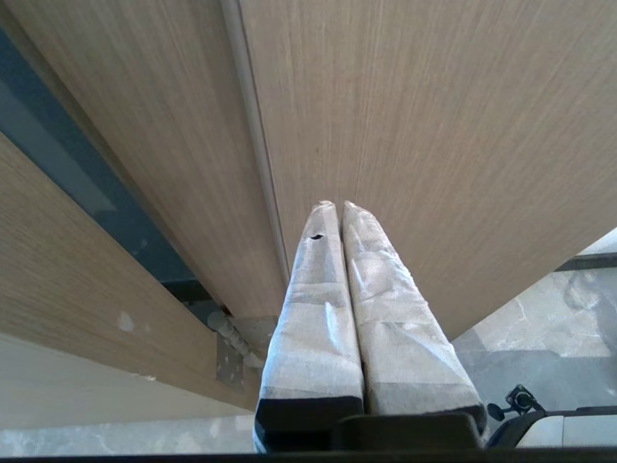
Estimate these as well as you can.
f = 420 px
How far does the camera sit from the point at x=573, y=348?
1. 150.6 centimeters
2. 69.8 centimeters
2. 69.8 centimeters
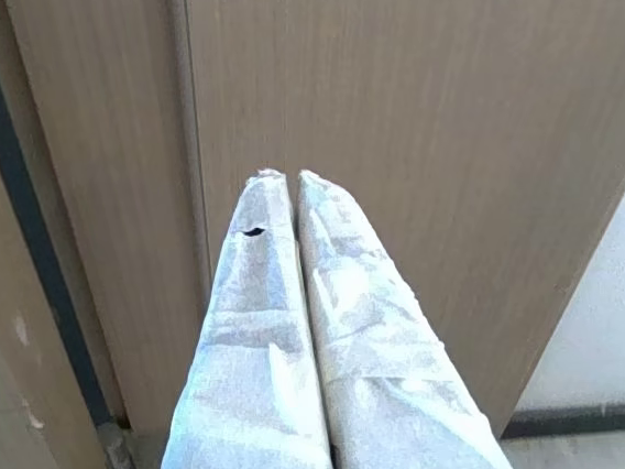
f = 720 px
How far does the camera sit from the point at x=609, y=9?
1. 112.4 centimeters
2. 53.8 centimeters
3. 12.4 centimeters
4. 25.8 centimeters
4. 25.8 centimeters
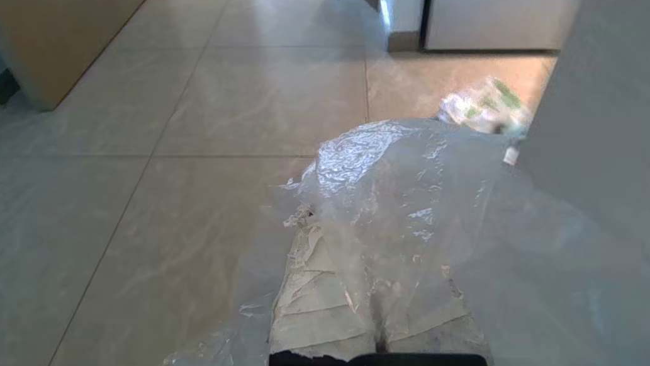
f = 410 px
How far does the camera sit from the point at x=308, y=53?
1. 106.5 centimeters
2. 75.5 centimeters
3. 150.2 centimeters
3. 150.2 centimeters
